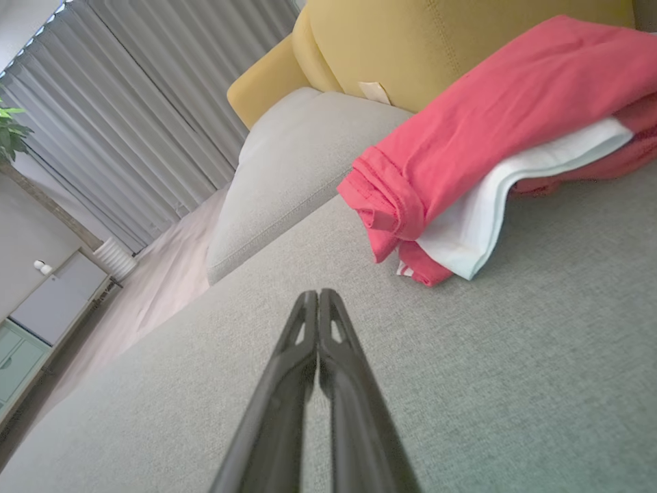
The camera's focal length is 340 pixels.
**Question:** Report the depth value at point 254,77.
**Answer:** About 267.2 centimetres

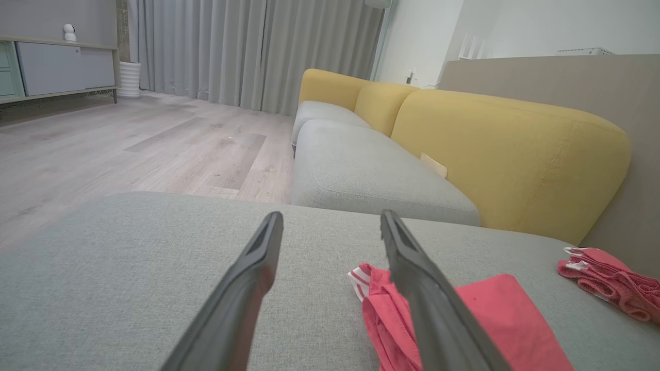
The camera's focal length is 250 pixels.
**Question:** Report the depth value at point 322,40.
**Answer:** About 333.8 centimetres

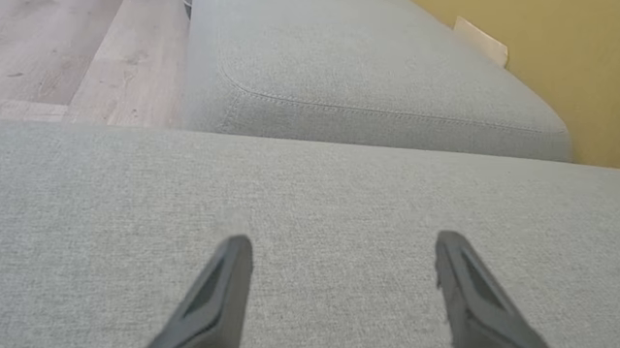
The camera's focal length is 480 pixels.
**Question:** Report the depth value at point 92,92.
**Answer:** About 123.9 centimetres

